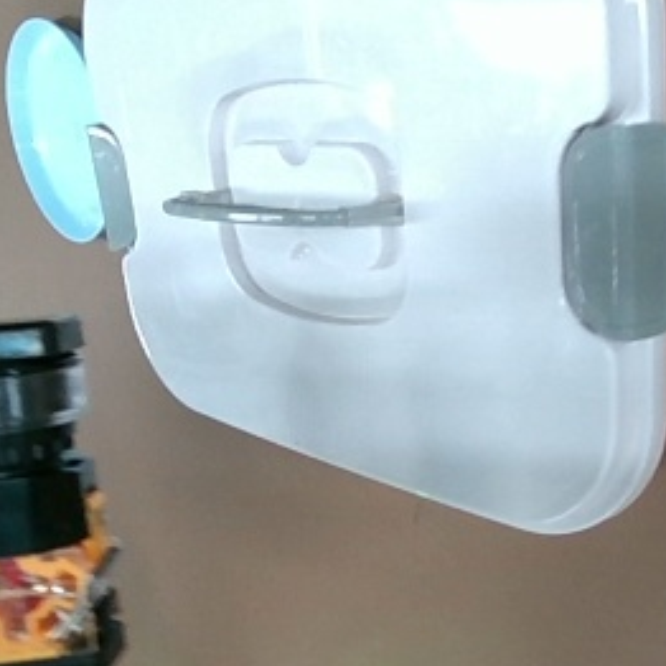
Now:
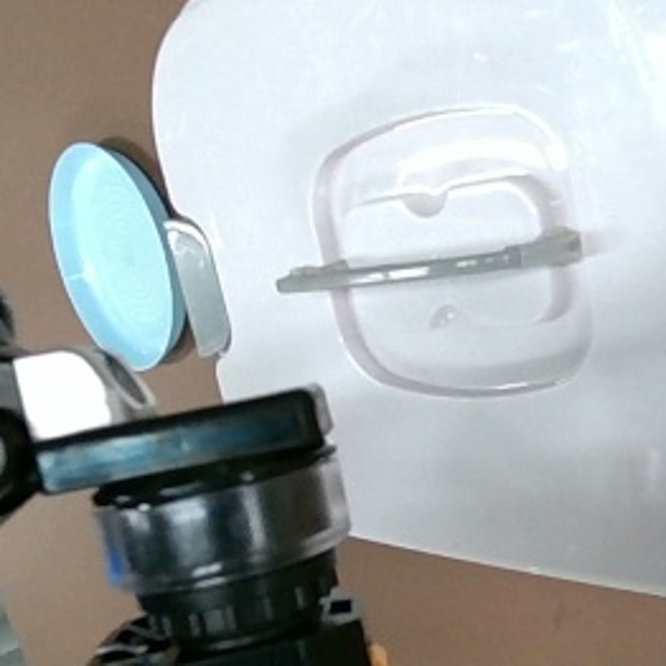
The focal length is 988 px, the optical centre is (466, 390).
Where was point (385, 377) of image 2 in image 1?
[254, 293]
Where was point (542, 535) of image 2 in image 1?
[362, 443]
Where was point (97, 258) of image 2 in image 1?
[47, 129]
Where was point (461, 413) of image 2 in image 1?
[308, 333]
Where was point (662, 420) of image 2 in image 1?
[451, 365]
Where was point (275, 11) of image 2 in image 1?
out of view
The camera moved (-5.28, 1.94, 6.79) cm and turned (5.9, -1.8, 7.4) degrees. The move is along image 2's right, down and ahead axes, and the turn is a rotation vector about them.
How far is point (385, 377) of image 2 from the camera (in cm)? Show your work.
Match in image 1: (254, 293)
Lens distortion: small
Without the rotation = (254, 293) rotated by (-5.9, 1.8, -7.4) degrees = (283, 421)
Parallax in x = 283 - 385 = -102 px
Pixels from centre = 283 - 466 = -183 px
Depth = (focal length · move right - pixels from centre · move ahead) / parallax = (988 · (-5.28) - (-183) · 6.79) / (-102) = (-5216.64 - (-1242.57)) / (-102) = -3974.07 / (-102) = 39.0 cm
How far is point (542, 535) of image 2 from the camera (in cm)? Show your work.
Match in image 1: (362, 443)
Lens distortion: small
Without the rotation = (362, 443) rotated by (-5.9, 1.8, -7.4) degrees = (407, 557)
Parallax in x = 407 - 542 = -135 px
Pixels from centre = 407 - 466 = -59 px
Depth = (focal length · move right - pixels from centre · move ahead) / parallax = (988 · (-5.28) - (-59) · 6.79) / (-135) = (-5216.64 - (-400.61)) / (-135) = -4816.03 / (-135) = 35.7 cm
